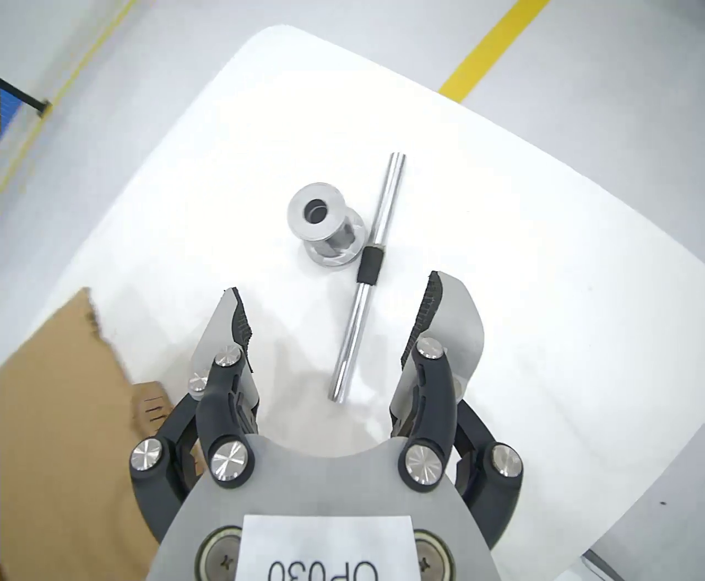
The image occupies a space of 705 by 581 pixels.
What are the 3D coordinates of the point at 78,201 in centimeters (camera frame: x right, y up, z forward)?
(-150.4, 46.0, 143.5)

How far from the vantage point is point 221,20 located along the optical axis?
1.33 metres

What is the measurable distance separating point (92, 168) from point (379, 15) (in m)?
1.72

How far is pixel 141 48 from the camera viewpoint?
1.49 meters

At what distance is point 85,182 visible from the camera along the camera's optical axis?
1.44m

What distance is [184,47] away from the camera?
137.7cm

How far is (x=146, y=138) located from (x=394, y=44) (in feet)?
4.30

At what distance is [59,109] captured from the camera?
5.444 feet

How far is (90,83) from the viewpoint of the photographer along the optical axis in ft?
5.22

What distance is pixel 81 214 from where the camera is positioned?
140.7 centimetres

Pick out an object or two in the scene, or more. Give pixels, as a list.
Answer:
- steel rod (368,278)
- white table (551,275)
- metal spool (326,231)

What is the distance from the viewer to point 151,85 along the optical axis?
1399 mm

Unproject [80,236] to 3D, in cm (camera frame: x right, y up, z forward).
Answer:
(-143.1, 24.3, 138.7)

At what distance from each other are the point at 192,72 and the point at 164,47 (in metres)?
0.38
